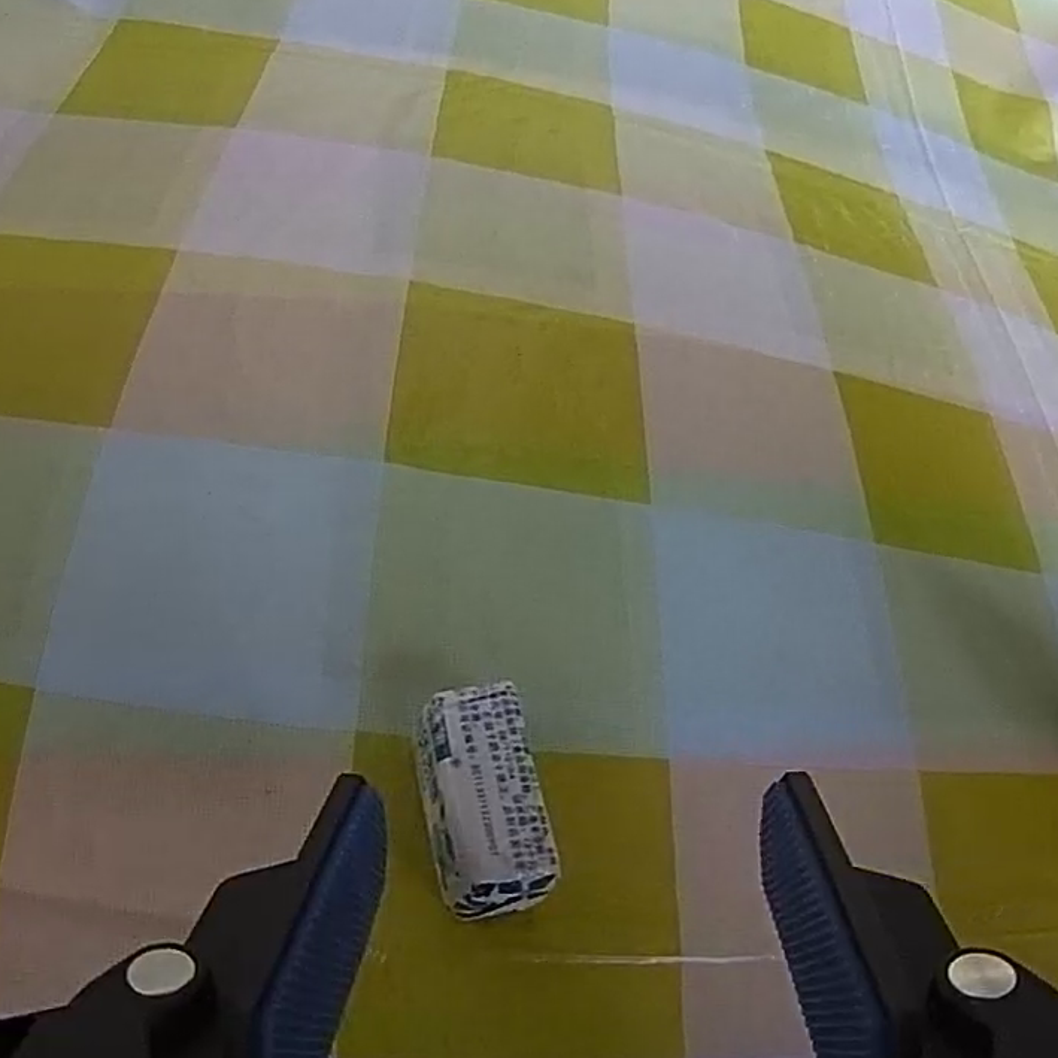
> Depth of the yellow-checked cloth at (120, 194) from the viewer? I need it in inches. Format: JSON
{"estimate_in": 7.9}
> open gripper how much for the small white candy? I need it in inches. Format: JSON
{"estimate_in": 0.7}
> How long is the small white candy? I need it in inches. Format: JSON
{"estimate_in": 1.4}
